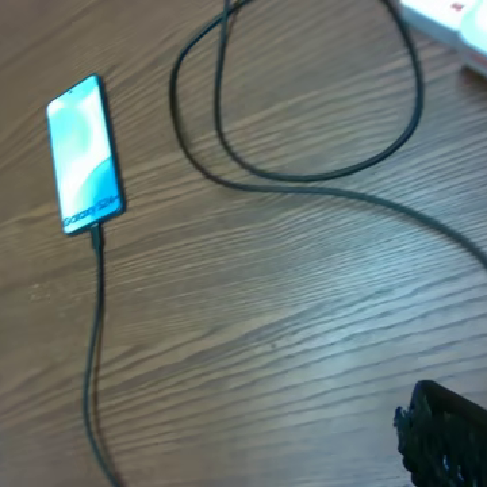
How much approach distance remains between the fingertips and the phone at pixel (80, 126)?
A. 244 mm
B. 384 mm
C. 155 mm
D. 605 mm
B. 384 mm

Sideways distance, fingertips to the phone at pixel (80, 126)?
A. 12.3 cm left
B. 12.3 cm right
A. 12.3 cm left

